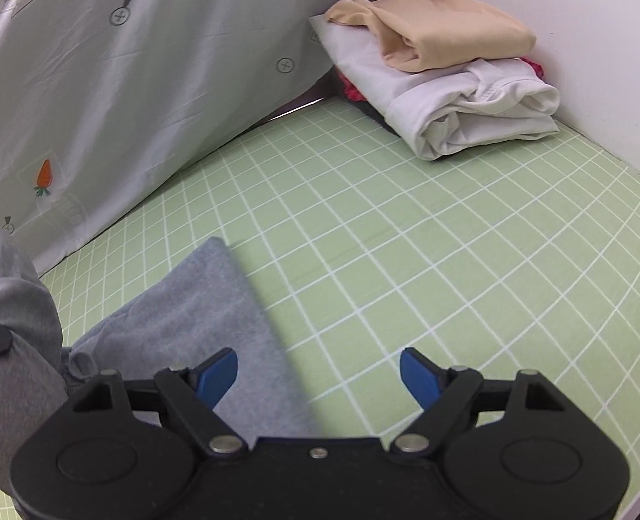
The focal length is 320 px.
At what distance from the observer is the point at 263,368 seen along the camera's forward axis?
0.233 metres

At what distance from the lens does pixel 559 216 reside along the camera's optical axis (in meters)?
0.260

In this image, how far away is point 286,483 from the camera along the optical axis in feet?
0.145

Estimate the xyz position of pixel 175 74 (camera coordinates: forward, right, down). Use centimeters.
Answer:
(36.2, -20.6, -26.6)

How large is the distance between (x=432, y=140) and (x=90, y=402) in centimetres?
36.6

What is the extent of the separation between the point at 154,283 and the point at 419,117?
1.159ft

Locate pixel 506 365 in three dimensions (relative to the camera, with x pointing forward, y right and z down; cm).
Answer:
(19.3, 13.6, 7.6)

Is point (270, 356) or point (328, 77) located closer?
point (270, 356)

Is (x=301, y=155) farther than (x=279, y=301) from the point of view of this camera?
Yes

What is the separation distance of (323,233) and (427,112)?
169mm

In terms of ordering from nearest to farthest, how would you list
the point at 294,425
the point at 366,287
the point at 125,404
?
the point at 125,404, the point at 294,425, the point at 366,287

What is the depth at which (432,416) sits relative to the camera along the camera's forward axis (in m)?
0.063

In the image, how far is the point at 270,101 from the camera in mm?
494

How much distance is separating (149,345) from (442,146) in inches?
14.92

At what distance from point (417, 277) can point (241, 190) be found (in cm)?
26.5

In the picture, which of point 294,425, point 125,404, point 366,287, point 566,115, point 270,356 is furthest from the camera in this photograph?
point 566,115

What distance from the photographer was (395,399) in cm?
20.1

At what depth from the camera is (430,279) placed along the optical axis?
25.6 centimetres

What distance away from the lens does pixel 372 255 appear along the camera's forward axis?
0.289 meters

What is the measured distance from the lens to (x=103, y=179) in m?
0.421

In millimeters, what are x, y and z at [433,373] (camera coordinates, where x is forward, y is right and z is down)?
(96, 38, 38)

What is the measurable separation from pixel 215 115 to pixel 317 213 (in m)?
0.257
